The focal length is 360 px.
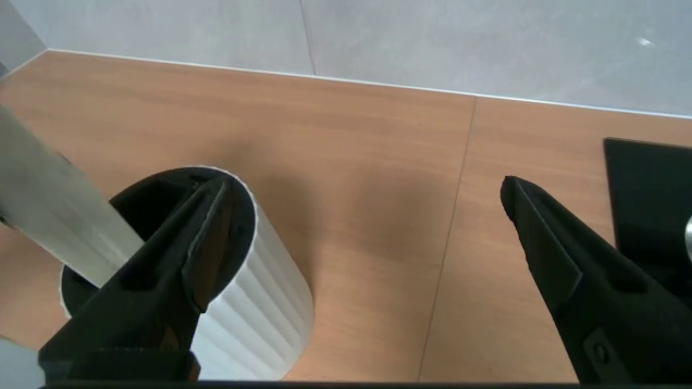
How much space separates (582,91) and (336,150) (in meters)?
0.428

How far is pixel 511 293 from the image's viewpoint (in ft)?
1.440

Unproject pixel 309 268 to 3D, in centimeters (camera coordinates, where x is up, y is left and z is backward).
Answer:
(-10.2, 5.0, -49.0)

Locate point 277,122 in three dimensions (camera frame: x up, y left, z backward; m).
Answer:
(0.143, 0.135, -0.706)

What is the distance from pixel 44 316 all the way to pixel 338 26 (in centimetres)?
64.0

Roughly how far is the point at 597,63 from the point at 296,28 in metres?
0.520

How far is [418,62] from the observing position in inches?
25.79

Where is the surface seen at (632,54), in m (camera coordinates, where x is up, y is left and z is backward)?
(0.210, -0.431, -0.536)

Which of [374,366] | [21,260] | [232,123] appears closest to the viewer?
[374,366]

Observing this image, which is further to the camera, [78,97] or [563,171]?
[78,97]

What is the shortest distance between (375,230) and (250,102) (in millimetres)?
424

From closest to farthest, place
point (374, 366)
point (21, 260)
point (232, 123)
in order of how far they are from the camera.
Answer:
point (374, 366) < point (21, 260) < point (232, 123)

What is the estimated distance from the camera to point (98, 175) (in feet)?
2.141

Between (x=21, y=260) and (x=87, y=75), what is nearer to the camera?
(x=21, y=260)

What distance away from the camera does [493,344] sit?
0.403 metres

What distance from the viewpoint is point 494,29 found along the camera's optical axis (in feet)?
1.870

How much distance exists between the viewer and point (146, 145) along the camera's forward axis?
70.4 centimetres

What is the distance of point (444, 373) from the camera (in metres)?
0.391

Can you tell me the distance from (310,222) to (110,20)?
73.8 centimetres

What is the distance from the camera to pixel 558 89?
611mm

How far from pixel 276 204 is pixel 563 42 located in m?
0.513

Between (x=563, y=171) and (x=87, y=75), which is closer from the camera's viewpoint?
(x=563, y=171)

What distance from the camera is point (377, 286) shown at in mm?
461
